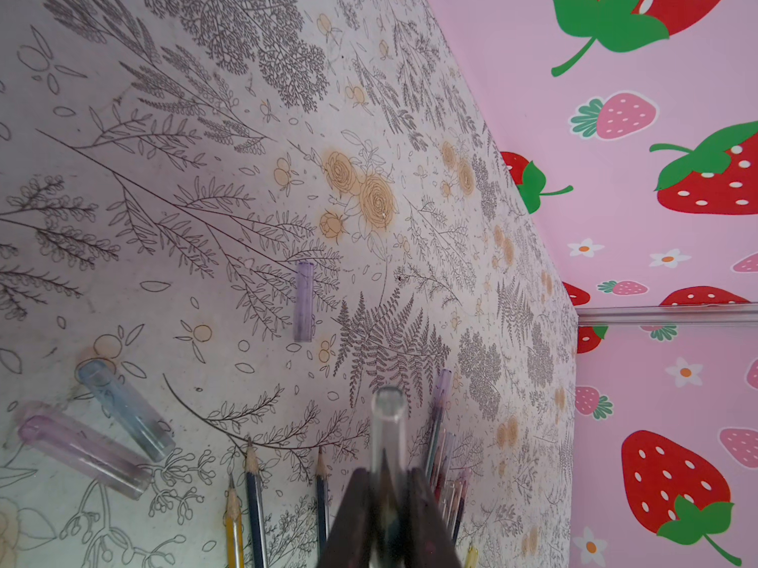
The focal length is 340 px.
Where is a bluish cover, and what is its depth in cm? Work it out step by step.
Position in the image: (126, 414)
Edges: (84, 362), (170, 453)
Span in pixels = sqrt((170 - 84)^2 + (453 - 362)^2) = 125 px
Actual span ≈ 4.9 cm
Distance = focal length * actual span / span in pixels = 340 * 4.9 / 125 = 13.3 cm
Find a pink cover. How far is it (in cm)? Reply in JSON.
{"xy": [81, 456], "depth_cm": 12.4}
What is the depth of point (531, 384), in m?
0.521
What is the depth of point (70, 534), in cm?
12.3
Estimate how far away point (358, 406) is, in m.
0.238
